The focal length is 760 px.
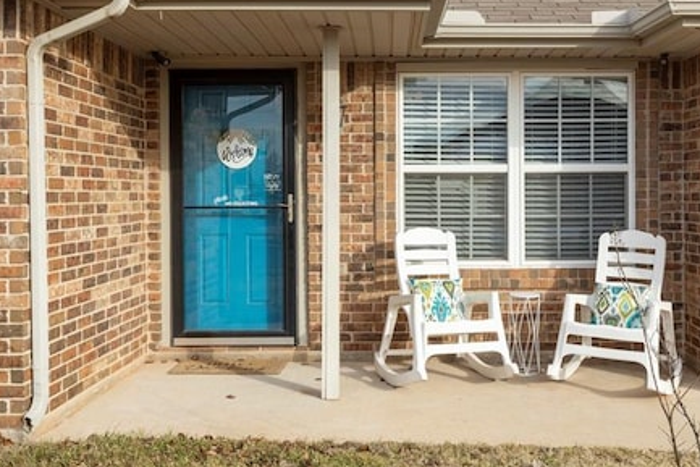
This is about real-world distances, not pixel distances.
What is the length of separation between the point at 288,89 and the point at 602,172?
2.51 meters

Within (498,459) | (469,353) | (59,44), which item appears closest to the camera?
(498,459)

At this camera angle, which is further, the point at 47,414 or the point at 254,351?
the point at 254,351

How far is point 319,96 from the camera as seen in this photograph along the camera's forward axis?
581 centimetres

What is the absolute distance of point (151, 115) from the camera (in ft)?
19.5

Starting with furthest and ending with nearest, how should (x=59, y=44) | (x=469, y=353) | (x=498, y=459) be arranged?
(x=469, y=353) > (x=59, y=44) > (x=498, y=459)

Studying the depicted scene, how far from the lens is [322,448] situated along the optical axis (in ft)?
12.7

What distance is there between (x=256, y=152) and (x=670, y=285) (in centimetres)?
333

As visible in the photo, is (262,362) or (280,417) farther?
(262,362)

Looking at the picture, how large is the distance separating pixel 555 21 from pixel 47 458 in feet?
13.7

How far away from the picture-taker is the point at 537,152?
578 centimetres

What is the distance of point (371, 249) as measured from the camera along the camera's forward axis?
19.2 feet

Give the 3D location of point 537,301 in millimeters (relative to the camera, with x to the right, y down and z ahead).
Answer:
(1417, 512, 5692)

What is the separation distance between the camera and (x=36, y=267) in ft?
13.5

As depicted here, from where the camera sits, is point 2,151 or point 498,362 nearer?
point 2,151

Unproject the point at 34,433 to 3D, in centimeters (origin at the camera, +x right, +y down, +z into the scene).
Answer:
(-164, 104, 412)

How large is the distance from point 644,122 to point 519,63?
1.05 meters

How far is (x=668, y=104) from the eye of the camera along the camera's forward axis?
5.59m

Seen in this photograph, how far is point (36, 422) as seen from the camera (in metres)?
4.11

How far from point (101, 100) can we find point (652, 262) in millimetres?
3887

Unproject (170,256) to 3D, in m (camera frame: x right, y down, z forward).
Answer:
(-1.40, 0.17, 6.05)

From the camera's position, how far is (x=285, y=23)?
15.0 feet

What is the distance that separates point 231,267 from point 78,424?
1953 millimetres
